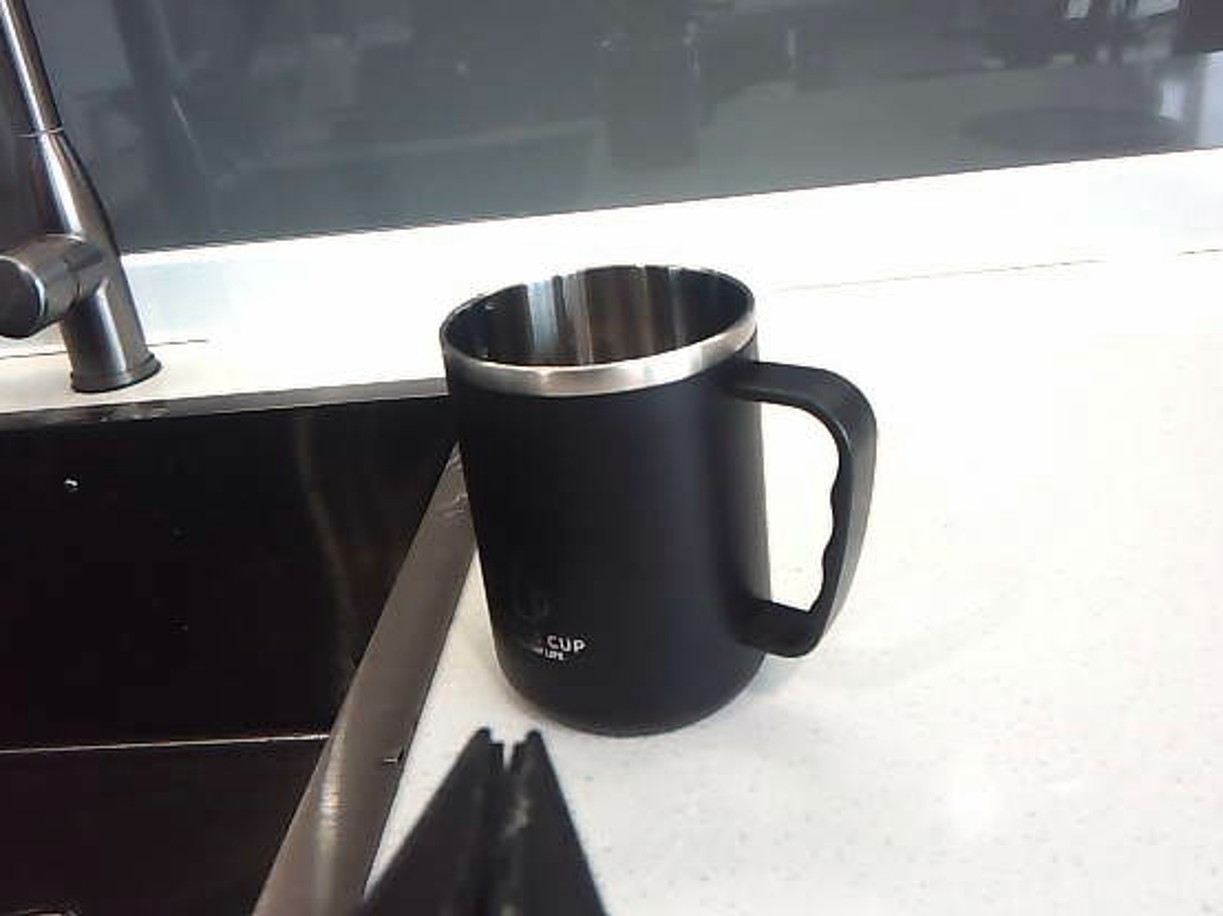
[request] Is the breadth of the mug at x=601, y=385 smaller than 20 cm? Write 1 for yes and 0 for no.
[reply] 1
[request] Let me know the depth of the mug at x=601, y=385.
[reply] 23.0 cm
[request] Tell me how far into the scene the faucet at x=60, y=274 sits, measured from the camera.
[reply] 52.3 cm
